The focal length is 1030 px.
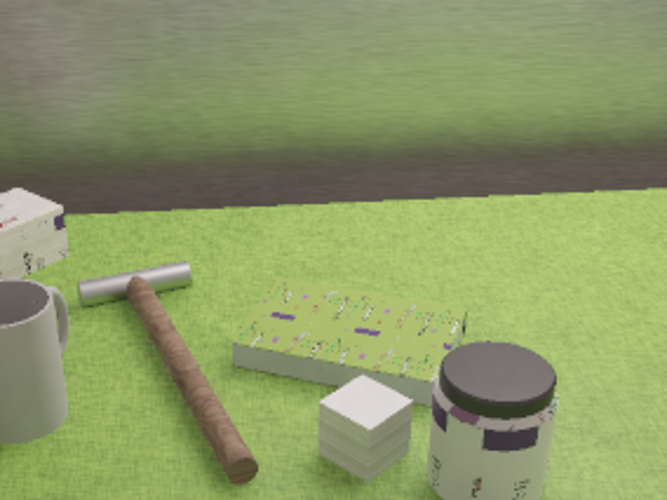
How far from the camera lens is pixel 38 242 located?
1.036m

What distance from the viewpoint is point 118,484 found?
2.467ft

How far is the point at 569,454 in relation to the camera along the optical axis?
0.800 metres

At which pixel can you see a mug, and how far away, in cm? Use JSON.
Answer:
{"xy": [15, 357], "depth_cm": 75.8}

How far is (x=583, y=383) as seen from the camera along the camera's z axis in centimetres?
88.5

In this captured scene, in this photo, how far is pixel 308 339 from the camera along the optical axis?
0.890 m

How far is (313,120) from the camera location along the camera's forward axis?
1.275m

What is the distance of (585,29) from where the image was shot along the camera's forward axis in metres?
1.266

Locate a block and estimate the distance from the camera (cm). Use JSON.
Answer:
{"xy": [365, 428], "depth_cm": 74.3}

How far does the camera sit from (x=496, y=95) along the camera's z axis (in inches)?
50.79

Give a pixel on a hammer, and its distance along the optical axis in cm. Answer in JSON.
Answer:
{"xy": [177, 357], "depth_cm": 86.2}
